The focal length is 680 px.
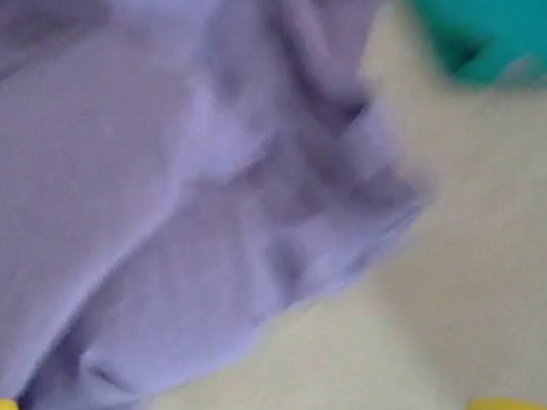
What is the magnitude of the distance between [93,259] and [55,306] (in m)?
0.019

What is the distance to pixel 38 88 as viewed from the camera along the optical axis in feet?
0.825

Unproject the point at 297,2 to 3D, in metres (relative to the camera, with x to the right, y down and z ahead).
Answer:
(0.014, -0.120, 0.398)

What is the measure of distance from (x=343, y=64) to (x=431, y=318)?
0.170 metres

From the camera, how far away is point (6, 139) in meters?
0.235

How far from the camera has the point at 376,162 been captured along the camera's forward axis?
0.377 metres

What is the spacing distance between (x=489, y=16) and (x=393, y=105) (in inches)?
4.73

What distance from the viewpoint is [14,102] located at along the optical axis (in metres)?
0.245

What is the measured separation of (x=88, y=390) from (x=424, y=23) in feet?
1.320

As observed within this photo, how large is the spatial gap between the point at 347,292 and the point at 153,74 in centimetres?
18.6

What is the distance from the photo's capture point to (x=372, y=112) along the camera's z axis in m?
0.391

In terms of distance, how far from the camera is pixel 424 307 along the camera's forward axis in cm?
43.3

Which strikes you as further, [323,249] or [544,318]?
[544,318]

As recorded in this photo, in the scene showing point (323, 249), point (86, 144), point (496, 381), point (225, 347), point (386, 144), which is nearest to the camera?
point (86, 144)

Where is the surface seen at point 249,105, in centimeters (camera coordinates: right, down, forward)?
(-1.2, -5.0, 33.6)

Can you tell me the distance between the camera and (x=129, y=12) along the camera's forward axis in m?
0.296

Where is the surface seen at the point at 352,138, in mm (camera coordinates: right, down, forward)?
(43, -37, 377)

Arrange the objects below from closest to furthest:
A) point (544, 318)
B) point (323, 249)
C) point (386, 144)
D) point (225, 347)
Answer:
point (225, 347)
point (323, 249)
point (386, 144)
point (544, 318)

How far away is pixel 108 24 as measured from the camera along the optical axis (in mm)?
287

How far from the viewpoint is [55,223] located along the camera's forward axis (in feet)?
0.740

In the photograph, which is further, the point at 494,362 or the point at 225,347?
the point at 494,362

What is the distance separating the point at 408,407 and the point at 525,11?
1.201 ft
